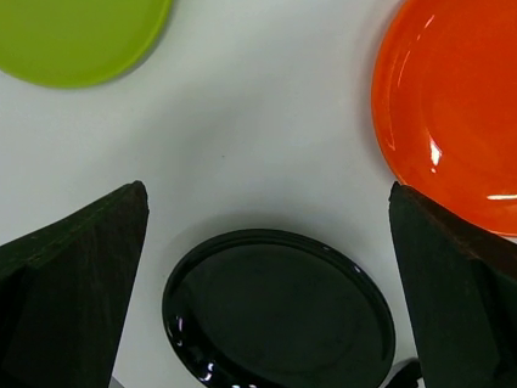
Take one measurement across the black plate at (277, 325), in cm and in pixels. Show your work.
Real size: about 15.1 cm
Opposite edges: (166, 286), (393, 362)
Size in pixels = sqrt((393 - 166)^2 + (362 - 286)^2) = 239 px
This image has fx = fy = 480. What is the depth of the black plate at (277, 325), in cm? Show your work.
Depth = focal length * real size / size in pixels = 480 * 15.1 / 239 = 30.3 cm
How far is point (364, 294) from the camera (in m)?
0.286
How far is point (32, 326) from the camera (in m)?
0.083
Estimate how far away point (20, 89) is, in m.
0.290
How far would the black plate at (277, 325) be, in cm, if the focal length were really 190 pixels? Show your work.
Depth = focal length * real size / size in pixels = 190 * 15.1 / 239 = 12.0 cm
